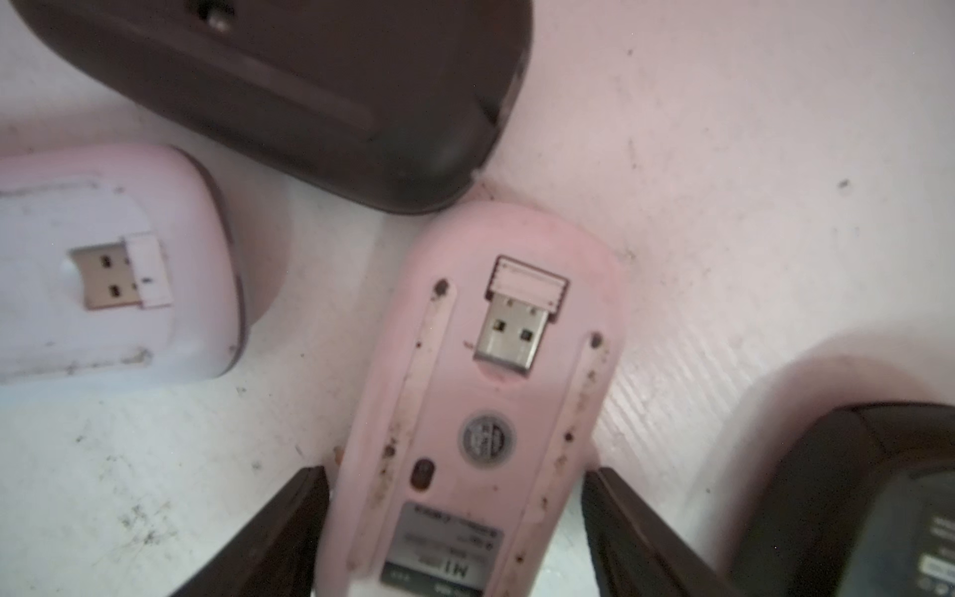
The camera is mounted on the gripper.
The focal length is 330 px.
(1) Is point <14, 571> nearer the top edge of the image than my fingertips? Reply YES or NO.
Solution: NO
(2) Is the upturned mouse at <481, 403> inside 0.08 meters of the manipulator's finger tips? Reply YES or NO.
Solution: YES
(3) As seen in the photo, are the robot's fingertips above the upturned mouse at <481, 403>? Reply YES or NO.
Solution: NO
